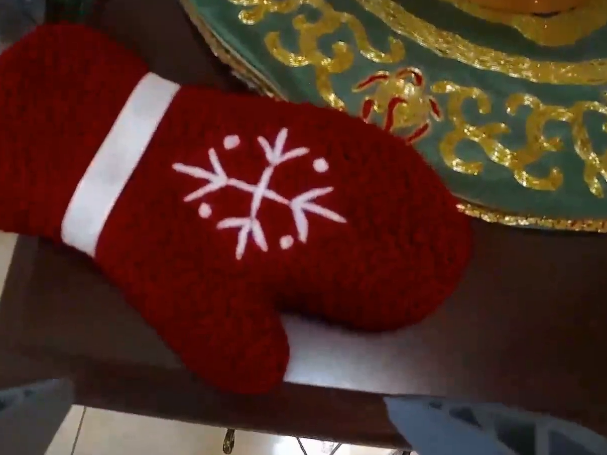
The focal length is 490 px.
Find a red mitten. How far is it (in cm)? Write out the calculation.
Pixel: (225, 207)
Edge pixels: (168, 344), (252, 96)
Apparent size = √((252 - 168)² + (344 - 96)²) = 262 px
Real size ≈ 6.5 cm
Depth = focal length × real size / apparent size = 490 × 6.5 / 262 = 12.2 cm
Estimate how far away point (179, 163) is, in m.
0.116
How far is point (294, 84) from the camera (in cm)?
14.1
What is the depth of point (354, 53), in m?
0.146
